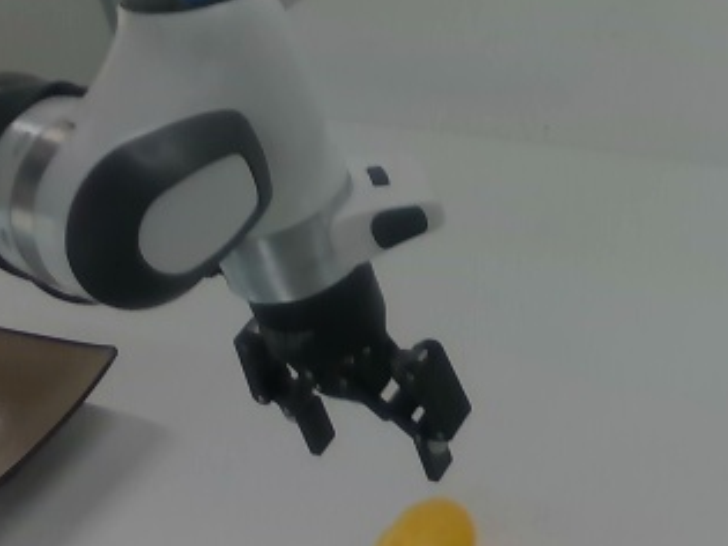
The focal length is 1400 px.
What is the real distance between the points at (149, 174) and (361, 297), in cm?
18.4
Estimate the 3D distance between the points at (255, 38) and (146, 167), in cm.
8.9
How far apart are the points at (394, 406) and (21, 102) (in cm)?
28.0
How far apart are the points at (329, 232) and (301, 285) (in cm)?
3.4
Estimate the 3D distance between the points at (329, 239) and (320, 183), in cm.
3.3
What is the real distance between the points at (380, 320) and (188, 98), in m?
0.203
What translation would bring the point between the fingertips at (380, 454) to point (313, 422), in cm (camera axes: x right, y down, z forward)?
-4.4, -2.0, 0.6
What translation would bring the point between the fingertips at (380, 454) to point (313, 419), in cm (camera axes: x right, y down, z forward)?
-4.4, -2.2, 0.6
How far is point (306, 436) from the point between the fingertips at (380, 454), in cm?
5.0
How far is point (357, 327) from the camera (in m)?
0.806
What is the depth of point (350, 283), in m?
0.793
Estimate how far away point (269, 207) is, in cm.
73.6
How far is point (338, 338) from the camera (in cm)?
80.2
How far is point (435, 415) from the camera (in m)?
0.827
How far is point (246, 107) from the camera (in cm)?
70.1
